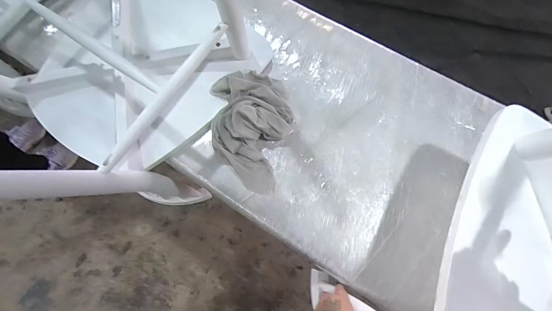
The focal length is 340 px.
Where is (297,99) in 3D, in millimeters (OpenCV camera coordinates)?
(47, -122, 736)

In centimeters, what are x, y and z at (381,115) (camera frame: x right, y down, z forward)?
(22.8, -8.6, 73.1)

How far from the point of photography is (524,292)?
0.45 m

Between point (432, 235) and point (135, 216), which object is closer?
point (432, 235)

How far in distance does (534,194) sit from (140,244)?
3.951 feet

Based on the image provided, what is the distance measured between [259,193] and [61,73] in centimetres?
49.3

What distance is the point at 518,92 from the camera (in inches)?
67.38

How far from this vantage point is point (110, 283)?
1239 millimetres

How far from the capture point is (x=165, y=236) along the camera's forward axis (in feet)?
4.19

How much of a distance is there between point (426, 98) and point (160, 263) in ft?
3.48

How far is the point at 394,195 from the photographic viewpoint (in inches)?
26.08

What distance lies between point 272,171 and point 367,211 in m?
0.20

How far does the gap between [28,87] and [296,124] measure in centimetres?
54.5

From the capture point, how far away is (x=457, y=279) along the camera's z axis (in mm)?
441

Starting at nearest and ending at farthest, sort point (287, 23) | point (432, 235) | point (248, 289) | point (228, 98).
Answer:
1. point (432, 235)
2. point (228, 98)
3. point (287, 23)
4. point (248, 289)

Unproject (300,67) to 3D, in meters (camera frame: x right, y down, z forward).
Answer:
(0.056, -0.204, 0.779)

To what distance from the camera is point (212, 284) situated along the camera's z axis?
122.0cm

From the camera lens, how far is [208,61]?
72.8 centimetres

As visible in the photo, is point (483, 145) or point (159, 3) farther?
point (159, 3)

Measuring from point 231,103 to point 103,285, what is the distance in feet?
3.15

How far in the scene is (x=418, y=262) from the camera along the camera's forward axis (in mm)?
616

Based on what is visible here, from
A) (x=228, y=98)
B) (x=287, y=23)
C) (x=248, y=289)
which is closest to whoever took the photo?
(x=228, y=98)

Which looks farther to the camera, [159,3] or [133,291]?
[133,291]
